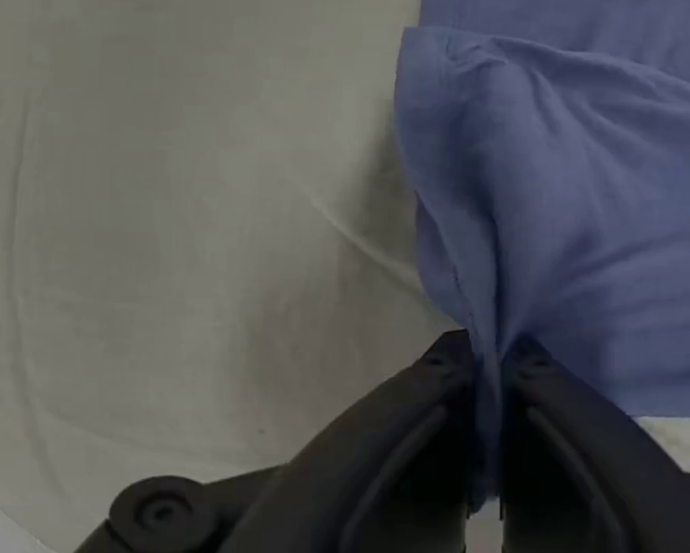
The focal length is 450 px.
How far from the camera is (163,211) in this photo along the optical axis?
17.6 centimetres

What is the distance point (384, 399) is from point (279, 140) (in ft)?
0.396

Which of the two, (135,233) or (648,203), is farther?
(135,233)

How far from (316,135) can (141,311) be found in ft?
0.318

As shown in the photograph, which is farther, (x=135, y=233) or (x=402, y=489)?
(x=135, y=233)

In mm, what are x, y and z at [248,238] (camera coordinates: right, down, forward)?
(-36, -12, 165)

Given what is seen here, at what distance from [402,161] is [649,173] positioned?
3.56 inches

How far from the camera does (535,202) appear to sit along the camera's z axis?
0.119m

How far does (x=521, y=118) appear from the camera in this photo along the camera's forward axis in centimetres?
12.9

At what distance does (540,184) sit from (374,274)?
6.2cm

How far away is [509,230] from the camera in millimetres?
121

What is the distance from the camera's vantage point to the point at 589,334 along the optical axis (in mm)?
120

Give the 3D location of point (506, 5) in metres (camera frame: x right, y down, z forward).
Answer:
(0.071, -0.127, 0.173)

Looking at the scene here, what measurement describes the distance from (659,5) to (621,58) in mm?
56

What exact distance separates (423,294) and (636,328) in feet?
0.228

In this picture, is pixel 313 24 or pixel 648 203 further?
pixel 313 24

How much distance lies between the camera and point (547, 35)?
16.2 centimetres

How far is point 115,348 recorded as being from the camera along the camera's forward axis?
16.3 cm

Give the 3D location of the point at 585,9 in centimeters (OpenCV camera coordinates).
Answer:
(11.1, -12.6, 16.3)

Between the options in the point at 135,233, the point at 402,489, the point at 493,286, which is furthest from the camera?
the point at 135,233

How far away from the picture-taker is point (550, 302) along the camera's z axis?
12.1 cm

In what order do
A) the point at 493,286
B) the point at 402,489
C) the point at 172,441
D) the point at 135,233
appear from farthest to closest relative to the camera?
1. the point at 135,233
2. the point at 172,441
3. the point at 493,286
4. the point at 402,489

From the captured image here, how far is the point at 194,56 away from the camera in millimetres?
201
